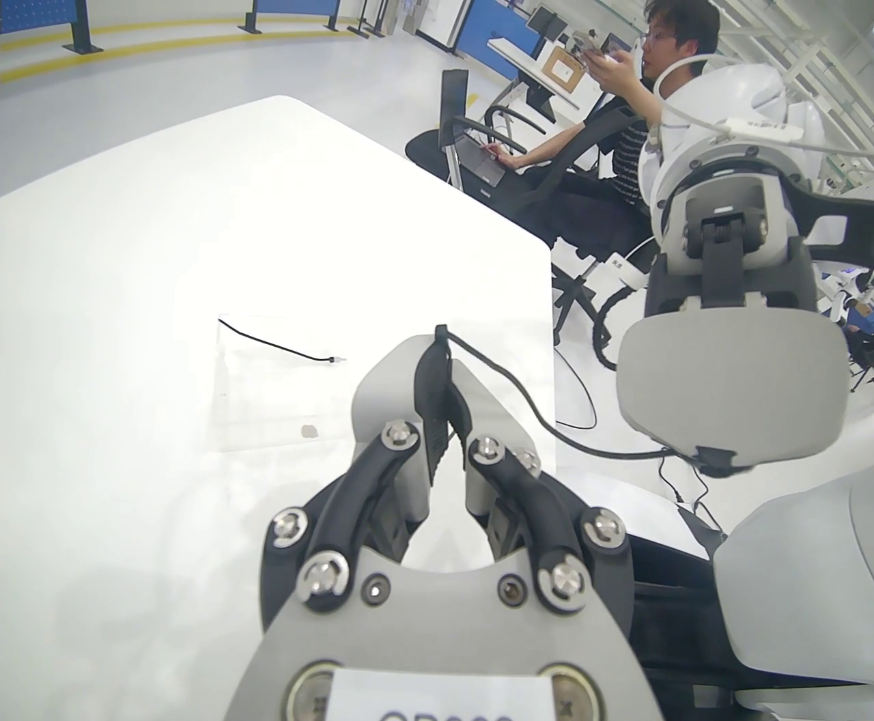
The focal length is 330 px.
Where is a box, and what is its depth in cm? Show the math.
Pixel: (562, 68)
Edges: (548, 58), (579, 81)
Size in pixels = √((579 − 548)² + (81 − 58)²) = 39 px
True size ≈ 24.6 cm
Distance from the camera = focal length × true size / size in pixels = 330 × 24.6 / 39 = 208.2 cm
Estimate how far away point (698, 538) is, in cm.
71.4
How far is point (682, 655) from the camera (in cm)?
47.9
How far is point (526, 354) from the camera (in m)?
0.440
